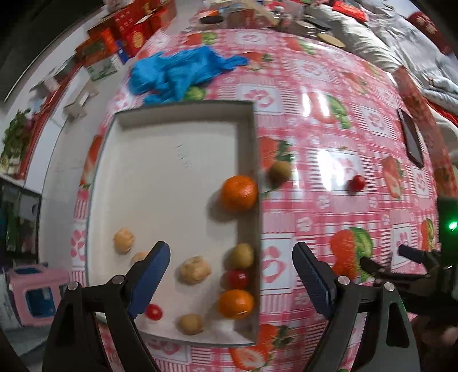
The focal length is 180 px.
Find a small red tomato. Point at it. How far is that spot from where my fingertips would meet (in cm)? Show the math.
Where the fingertips would meet: pixel (230, 241), depth: about 13.1 cm
Small red tomato: pixel (237, 278), depth: about 17.1 cm
Ahead = object depth - fingertip depth = 17.1 - 13.1 = 4.0 cm
Right of the fingertips: about 0.7 cm
Down from the fingertips: about 5.2 cm
Distance = sqrt(ahead^2 + right^2 + down^2) = sqrt(4.0^2 + 0.7^2 + 5.2^2) = 6.6 cm
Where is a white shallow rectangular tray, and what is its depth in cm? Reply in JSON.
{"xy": [166, 159], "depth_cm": 22.1}
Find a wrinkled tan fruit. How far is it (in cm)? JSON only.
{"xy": [189, 323], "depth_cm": 15.3}
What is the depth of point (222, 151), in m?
0.22
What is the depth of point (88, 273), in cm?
15.3
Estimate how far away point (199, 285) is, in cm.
18.3
